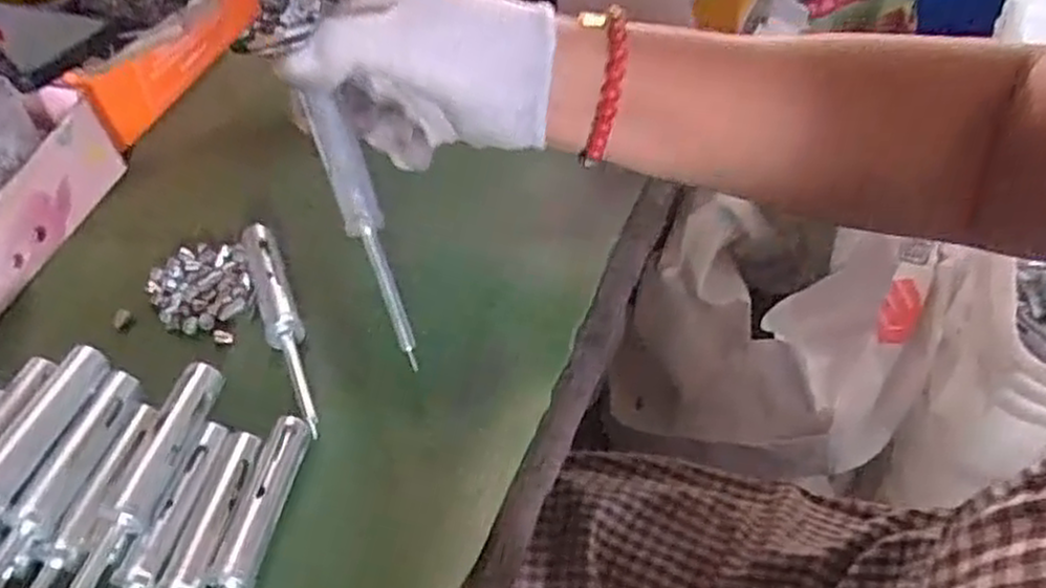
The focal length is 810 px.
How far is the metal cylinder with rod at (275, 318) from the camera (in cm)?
40.8
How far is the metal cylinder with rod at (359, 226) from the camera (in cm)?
36.5
